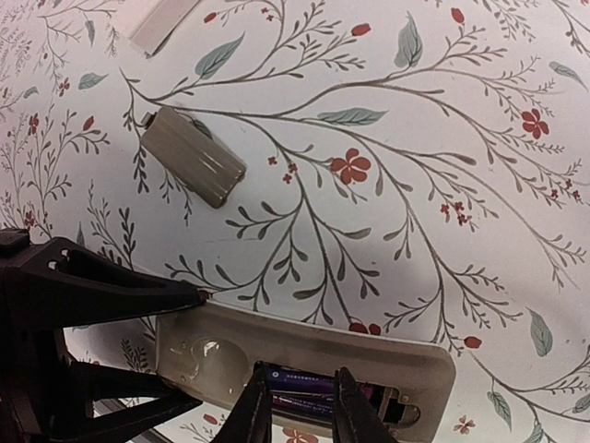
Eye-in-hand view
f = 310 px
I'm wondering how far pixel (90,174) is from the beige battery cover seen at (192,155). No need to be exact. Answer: About 8 cm apart.
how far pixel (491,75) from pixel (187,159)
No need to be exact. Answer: Roughly 14 cm in a straight line.
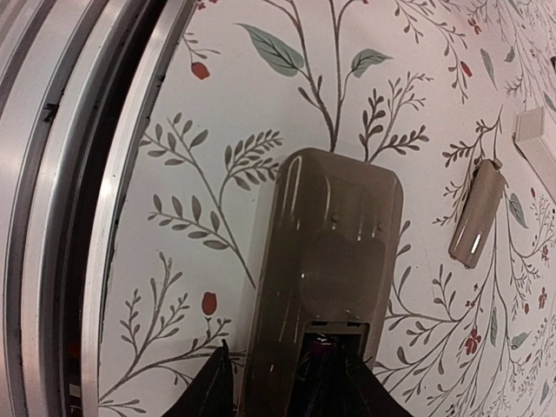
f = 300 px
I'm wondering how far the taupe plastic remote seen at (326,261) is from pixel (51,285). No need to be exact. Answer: About 10 cm apart.
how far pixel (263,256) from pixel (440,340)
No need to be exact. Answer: Roughly 11 cm in a straight line.
